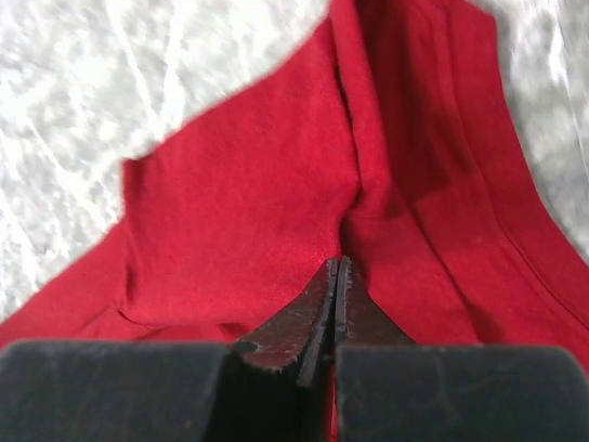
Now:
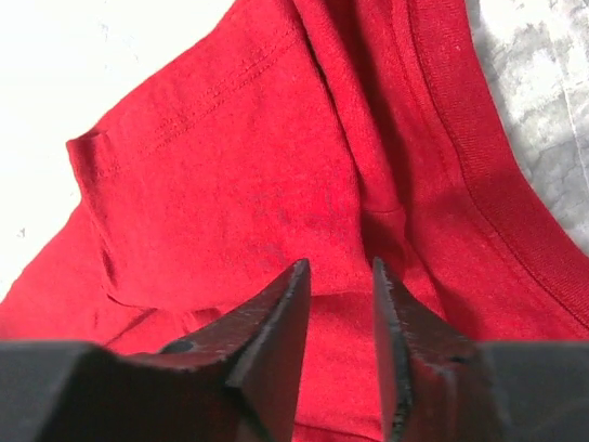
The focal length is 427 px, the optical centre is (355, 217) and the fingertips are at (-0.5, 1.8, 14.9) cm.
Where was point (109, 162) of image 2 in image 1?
[156, 182]
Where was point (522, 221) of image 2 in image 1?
[542, 245]
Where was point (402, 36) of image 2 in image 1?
[445, 88]
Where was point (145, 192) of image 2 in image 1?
[181, 209]
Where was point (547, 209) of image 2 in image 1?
[564, 236]
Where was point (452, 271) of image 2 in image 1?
[477, 287]
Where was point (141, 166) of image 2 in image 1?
[182, 186]
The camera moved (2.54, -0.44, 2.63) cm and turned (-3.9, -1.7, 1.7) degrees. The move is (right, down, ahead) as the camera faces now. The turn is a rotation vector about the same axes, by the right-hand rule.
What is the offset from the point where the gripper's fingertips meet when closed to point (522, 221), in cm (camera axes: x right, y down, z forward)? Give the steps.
Match in image 1: (542, 245)
Lens distortion: small
With the camera's turn undone = (542, 245) rotated by (3.9, 1.7, -1.7) degrees = (557, 210)
Parallax in x = 557 - 522 = 35 px
Pixels from centre = 557 - 355 = 202 px
Depth = (focal length * move right - pixels from centre * move ahead) / parallax = (427 * 2.54 - 202 * 2.63) / 35 = (1084.58 - 531.26) / 35 = 553.32 / 35 = 15.8 cm
Right of the camera = (x - centre x) * depth / focal length = (522 - 355) * 15.8 / 427 = 6.2 cm
Down from the camera = (y - centre y) * depth / focal length = (221 - 217) * 15.8 / 427 = 0.1 cm
Offset = (right, down, depth) - fingertips = (6.2, 0.1, 15.8) - (-0.5, 1.8, 14.9) = (6.7, -1.7, 0.9) cm
Between the fingers? no
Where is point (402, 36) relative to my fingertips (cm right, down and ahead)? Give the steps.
Match in image 1: (445, 88)
Lens distortion: small
With the camera's turn undone = (445, 88) rotated by (3.9, 1.7, -1.7) degrees = (456, 52)
Parallax in x = 456 - 402 = 54 px
Pixels from centre = 456 - 355 = 101 px
Depth = (focal length * move right - pixels from centre * move ahead) / parallax = (427 * 2.54 - 101 * 2.63) / 54 = (1084.58 - 265.63) / 54 = 818.95 / 54 = 15.2 cm
Right of the camera = (x - centre x) * depth / focal length = (402 - 355) * 15.2 / 427 = 1.7 cm
Down from the camera = (y - centre y) * depth / focal length = (36 - 217) * 15.2 / 427 = -6.4 cm
Offset = (right, down, depth) - fingertips = (1.7, -6.4, 15.2) - (-0.5, 1.8, 14.9) = (2.2, -8.2, 0.3) cm
Between the fingers? no
